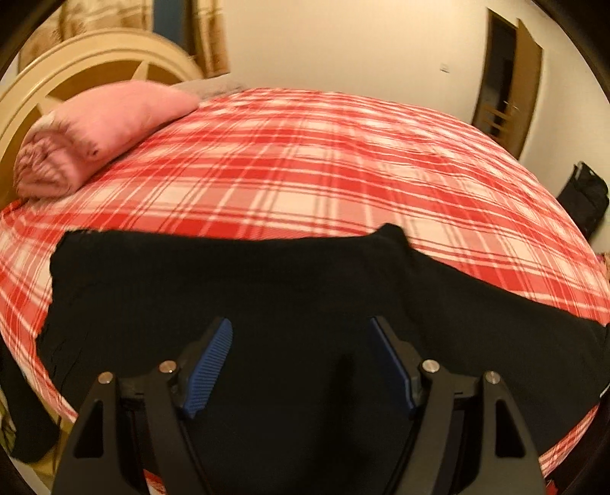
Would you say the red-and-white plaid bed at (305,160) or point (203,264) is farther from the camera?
the red-and-white plaid bed at (305,160)
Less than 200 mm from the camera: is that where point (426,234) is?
no
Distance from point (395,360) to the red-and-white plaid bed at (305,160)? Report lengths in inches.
12.8 in
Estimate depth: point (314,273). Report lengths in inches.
6.3 in
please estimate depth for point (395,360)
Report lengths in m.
0.075 m
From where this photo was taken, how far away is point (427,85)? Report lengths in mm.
1433 mm
